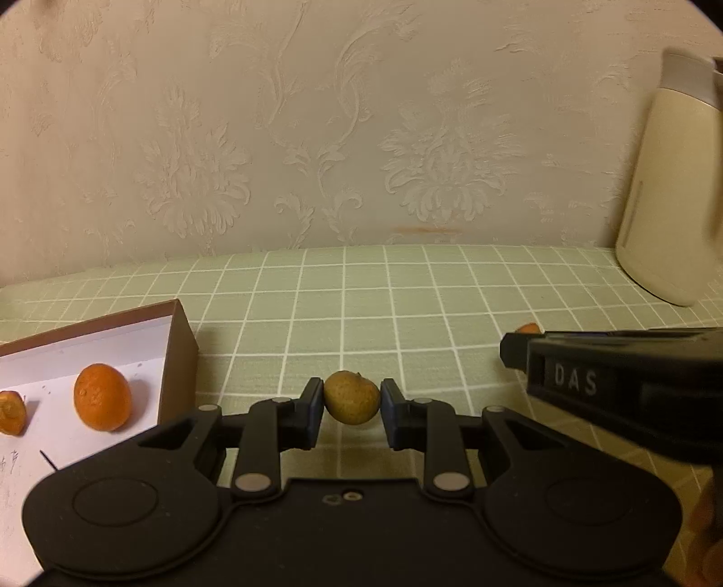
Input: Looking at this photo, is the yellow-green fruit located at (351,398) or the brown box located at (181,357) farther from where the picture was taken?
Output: the brown box
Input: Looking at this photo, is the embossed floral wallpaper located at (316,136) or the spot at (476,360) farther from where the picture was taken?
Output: the embossed floral wallpaper located at (316,136)
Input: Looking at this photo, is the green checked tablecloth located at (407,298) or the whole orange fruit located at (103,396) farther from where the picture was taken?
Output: the green checked tablecloth
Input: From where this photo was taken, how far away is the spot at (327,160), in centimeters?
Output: 29.7cm
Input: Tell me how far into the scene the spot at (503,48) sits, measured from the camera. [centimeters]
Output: 22.3cm
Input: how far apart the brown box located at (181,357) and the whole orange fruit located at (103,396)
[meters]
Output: 0.056m
